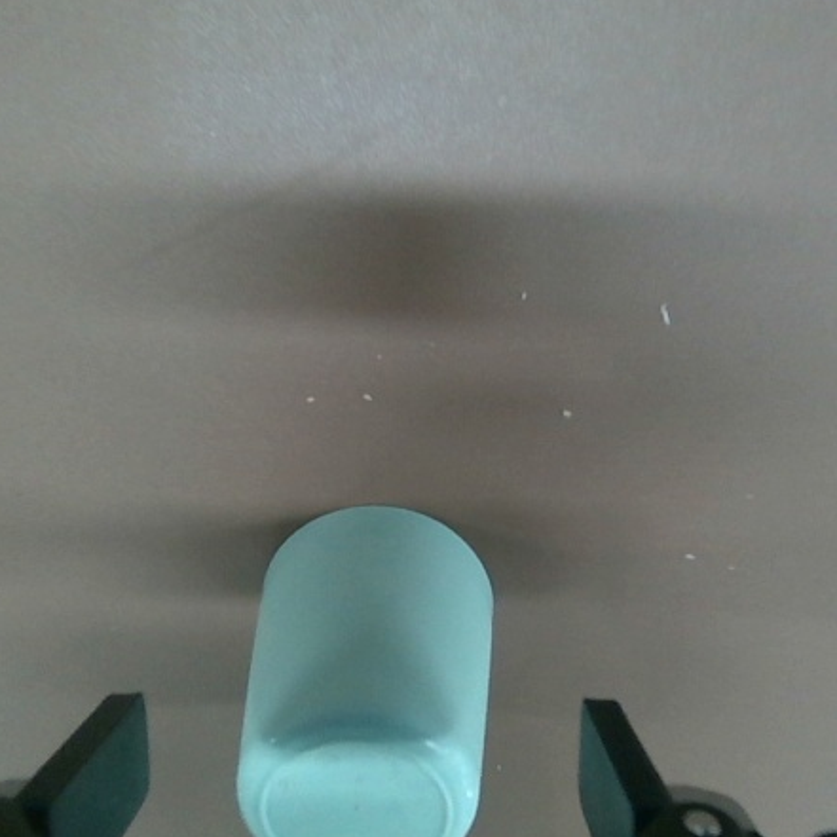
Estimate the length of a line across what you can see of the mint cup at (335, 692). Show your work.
Physical span: about 6.0 cm
Edge pixels: (250, 683), (484, 709)
Span in pixels = sqrt((484 - 250)^2 + (709 - 683)^2) = 235 px
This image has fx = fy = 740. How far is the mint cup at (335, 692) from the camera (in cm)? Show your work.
Depth = focal length * physical span / span in pixels = 740 * 6.0 / 235 = 18.9 cm
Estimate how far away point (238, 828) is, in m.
0.282
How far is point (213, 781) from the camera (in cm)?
27.2
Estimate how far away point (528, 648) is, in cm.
24.9
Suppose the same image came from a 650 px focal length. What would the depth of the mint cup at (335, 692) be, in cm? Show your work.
Depth = focal length * physical span / span in pixels = 650 * 6.0 / 235 = 16.6 cm
